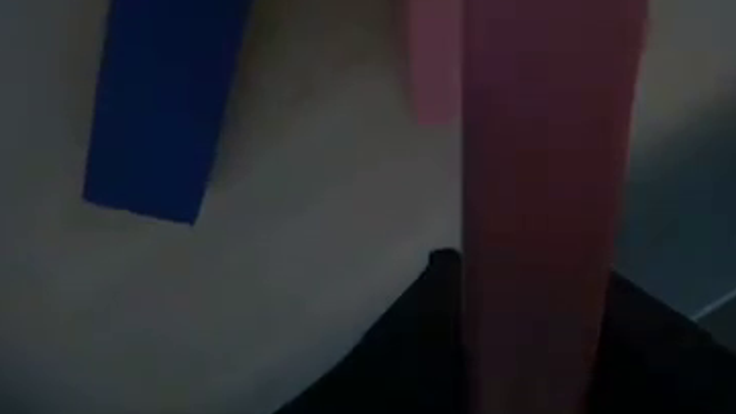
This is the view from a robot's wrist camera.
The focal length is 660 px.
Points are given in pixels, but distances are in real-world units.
As the crow flies, the point at [423, 149] to the point at [255, 361] is 3 inches.
The distance between the lens and the point at [423, 149] is 6 inches.
From the lens, the point at [288, 109] is about 6 inches away.
